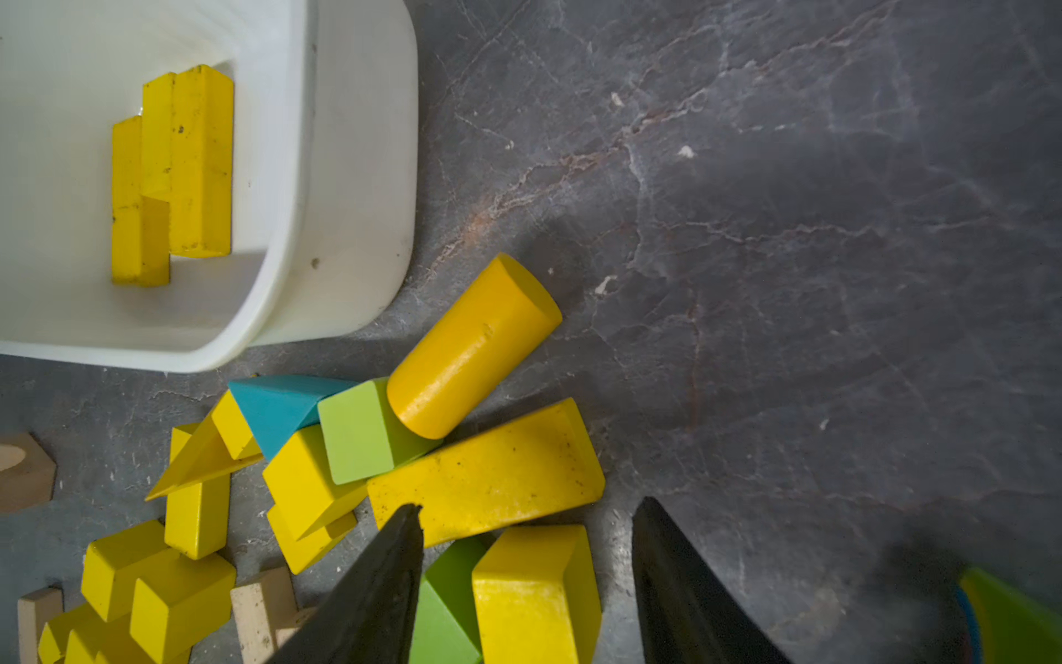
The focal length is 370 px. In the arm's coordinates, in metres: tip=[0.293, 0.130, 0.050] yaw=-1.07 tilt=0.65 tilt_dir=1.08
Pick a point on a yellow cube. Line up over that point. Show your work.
Yellow cube: at (534, 593)
Where the gripper would land: (555, 496)
Error right in the image ≈ -0.002 m
Error up in the image ≈ -0.021 m
Image right, in the arm's axes = (cos(yaw), sin(yaw)) = (cos(-1.07), sin(-1.07)) = (0.480, -0.877)
Image up, in the arm's axes = (-sin(yaw), cos(yaw)) = (0.877, 0.480)
Move = error right * image right + error up * image up = -0.002 * (0.480, -0.877) + (-0.021) * (0.877, 0.480) = (-0.019, -0.008) m
New position = tip + move = (0.293, 0.130) + (-0.019, -0.008) = (0.274, 0.122) m
Distance to move = sqrt((-0.019)^2 + (-0.008)^2) = 0.021 m
Already lined up (within 0.02 m)? 0.021 >= 0.02, so no
